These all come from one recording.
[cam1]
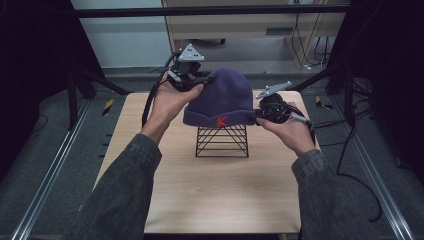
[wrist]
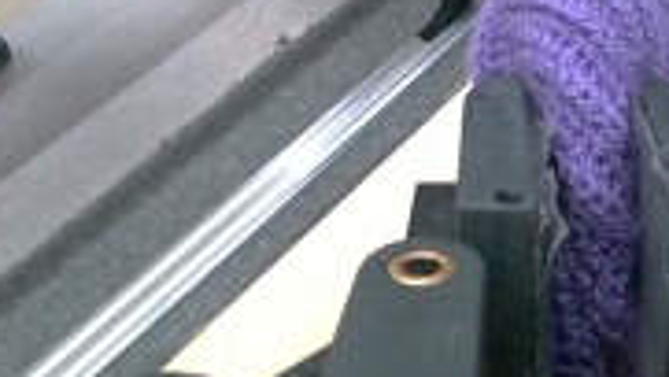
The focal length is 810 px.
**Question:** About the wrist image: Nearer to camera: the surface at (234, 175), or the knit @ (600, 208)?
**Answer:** I'd say the knit @ (600, 208).

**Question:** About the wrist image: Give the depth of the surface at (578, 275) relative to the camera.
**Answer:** Close to 9 cm.

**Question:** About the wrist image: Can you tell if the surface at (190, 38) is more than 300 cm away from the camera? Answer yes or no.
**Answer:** no

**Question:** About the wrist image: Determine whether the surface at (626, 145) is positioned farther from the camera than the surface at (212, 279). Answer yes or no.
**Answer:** no

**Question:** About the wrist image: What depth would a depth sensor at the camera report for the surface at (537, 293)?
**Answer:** The camera is 8 cm from the surface at (537, 293).

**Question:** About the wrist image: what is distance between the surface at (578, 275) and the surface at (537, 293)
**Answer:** Estimated: 1 cm.

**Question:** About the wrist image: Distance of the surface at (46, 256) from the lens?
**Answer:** Roughly 142 cm.

